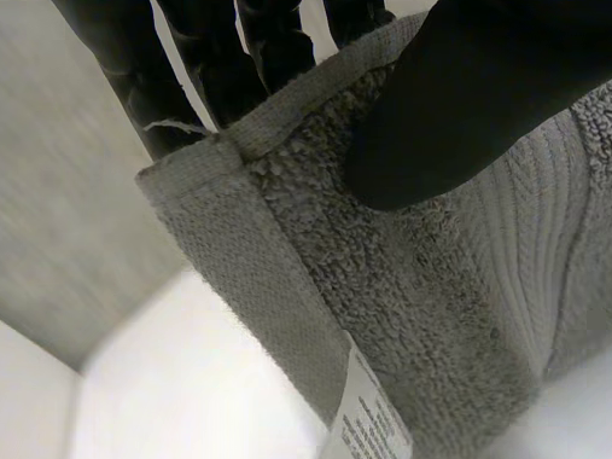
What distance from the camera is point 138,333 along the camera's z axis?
1.969 ft

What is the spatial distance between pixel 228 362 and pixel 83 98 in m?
0.362

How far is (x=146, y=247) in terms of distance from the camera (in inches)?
25.92

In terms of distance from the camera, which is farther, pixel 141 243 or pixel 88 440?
pixel 141 243

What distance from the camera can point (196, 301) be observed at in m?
0.578

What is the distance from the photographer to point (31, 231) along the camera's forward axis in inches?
23.79

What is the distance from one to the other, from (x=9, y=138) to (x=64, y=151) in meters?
0.058

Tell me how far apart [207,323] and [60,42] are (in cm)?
36.1

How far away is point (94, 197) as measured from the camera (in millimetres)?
617

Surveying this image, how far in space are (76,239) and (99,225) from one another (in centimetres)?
3.3

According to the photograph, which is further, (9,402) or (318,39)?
(318,39)

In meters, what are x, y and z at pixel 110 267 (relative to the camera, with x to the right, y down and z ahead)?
(-0.260, 0.051, 0.651)

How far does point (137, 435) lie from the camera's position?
1.499 feet

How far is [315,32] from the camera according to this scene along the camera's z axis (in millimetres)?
646

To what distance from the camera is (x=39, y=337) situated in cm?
64.0

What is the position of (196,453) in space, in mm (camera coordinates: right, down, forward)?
(-90, 184, 398)

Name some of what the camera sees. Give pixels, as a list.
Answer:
- white care label [354, 445]
